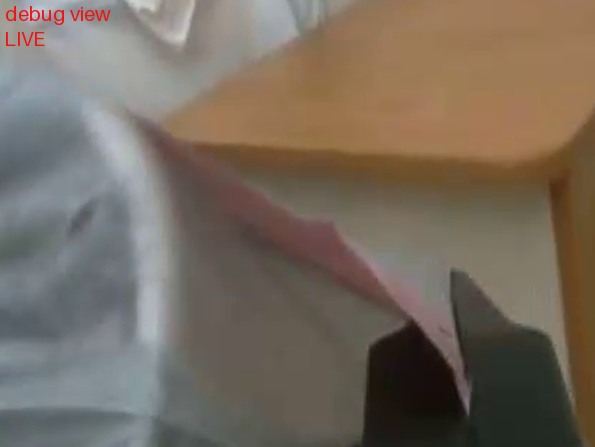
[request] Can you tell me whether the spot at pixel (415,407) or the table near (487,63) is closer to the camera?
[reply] the spot at pixel (415,407)
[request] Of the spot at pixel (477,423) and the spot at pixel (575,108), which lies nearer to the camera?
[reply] the spot at pixel (477,423)
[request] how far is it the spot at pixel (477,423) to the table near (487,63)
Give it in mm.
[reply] 415 mm
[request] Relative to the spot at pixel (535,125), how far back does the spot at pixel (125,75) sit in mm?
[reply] 314 mm
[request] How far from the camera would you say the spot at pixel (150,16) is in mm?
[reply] 704 mm
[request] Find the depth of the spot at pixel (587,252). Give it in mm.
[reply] 380 mm
